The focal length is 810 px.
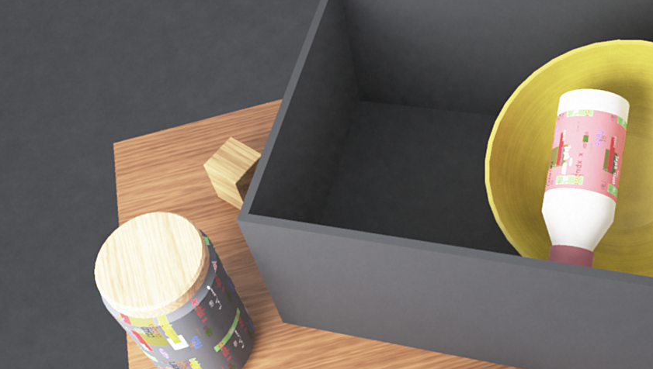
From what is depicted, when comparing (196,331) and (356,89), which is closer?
(196,331)

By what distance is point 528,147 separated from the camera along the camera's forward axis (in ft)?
2.079

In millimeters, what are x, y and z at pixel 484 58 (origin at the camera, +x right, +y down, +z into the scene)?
(143, -115, 731)

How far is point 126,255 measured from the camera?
0.583m

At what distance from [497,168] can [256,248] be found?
0.192 m

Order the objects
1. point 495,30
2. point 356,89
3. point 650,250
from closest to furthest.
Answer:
point 650,250 → point 495,30 → point 356,89

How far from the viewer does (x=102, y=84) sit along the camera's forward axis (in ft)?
7.205

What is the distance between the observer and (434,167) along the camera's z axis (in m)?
0.769

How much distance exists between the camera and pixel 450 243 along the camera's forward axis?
28.33 inches

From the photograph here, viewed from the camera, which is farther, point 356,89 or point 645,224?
point 356,89

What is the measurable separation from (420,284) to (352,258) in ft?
0.170

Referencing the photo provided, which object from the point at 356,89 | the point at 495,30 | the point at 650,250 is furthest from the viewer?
the point at 356,89

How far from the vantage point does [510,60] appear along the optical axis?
28.51 inches

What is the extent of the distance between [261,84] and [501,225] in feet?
5.172

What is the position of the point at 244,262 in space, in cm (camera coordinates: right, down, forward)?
(-7.5, 7.2, 74.4)

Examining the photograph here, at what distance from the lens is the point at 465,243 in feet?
2.354

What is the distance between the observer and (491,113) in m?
0.792

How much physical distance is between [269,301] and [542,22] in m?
0.337

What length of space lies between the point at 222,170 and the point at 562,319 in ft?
1.095

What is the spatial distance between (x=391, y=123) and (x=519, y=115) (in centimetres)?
20.4

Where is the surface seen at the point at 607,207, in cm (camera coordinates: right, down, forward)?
(19.4, 1.6, 55.5)

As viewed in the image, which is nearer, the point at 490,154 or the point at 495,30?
the point at 490,154

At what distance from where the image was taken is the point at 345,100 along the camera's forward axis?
30.53 inches
